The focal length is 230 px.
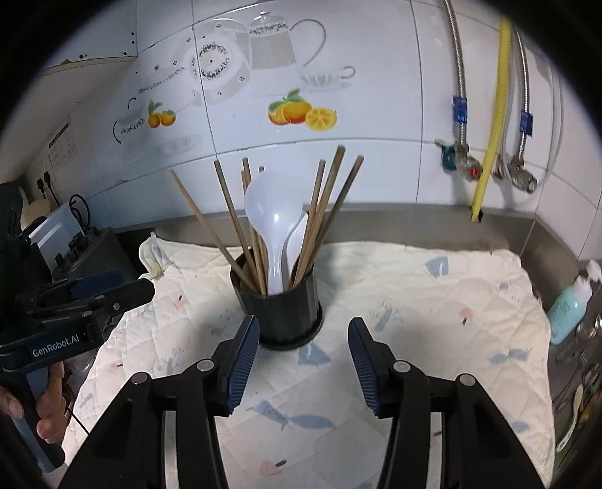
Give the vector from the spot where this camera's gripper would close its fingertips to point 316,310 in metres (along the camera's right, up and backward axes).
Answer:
(0.018, -0.033, -0.180)

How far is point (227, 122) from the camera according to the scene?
0.301m

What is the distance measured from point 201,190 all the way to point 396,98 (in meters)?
0.362

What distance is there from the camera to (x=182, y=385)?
0.064m

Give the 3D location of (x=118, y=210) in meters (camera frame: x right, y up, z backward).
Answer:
(-0.447, 0.118, -0.421)

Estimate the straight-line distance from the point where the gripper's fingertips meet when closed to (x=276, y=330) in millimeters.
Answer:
158

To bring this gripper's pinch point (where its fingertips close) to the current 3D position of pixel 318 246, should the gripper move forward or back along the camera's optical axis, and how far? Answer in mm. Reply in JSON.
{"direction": "forward", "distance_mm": 117}

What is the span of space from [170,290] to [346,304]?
1.131ft

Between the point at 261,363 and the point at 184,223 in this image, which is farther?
the point at 184,223

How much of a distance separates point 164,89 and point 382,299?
1.665ft

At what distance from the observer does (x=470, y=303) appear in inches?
11.87

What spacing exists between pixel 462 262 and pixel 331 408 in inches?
12.87

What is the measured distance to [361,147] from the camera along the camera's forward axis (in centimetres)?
31.2

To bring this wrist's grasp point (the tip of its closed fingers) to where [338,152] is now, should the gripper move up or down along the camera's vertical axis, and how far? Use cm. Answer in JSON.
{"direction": "up", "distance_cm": 13.1}

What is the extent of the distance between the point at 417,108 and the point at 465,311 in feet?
1.057

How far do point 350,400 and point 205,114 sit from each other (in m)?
0.456

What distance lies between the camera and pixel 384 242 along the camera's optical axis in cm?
38.2

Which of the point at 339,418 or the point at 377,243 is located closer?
the point at 339,418

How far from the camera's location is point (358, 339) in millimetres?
105

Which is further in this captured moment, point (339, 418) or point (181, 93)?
point (181, 93)

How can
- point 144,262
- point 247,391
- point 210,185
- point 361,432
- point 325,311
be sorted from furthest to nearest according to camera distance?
point 144,262 > point 210,185 > point 325,311 > point 247,391 > point 361,432

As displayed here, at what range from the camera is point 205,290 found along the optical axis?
40.6cm

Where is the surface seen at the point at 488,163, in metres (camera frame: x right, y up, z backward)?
(0.311, 0.161, -0.267)

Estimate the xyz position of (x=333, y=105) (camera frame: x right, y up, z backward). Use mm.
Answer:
(44, 221, -275)

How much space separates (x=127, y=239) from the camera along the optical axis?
0.431 metres

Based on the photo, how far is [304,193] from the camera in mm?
373

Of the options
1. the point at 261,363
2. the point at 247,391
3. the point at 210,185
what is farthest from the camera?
the point at 210,185
